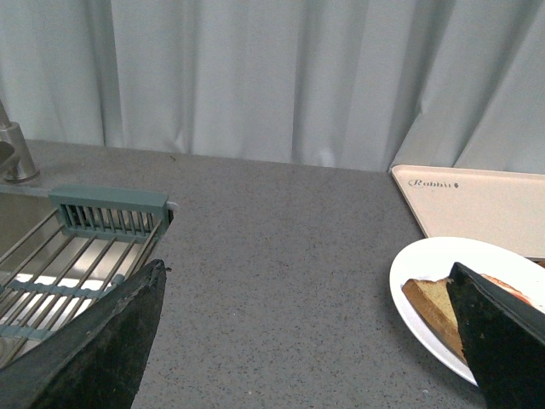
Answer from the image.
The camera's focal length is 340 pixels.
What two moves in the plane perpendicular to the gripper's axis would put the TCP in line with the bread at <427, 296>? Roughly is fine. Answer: Right 16 centimetres / down 19 centimetres
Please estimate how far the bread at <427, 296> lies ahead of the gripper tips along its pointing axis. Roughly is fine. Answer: 19 centimetres
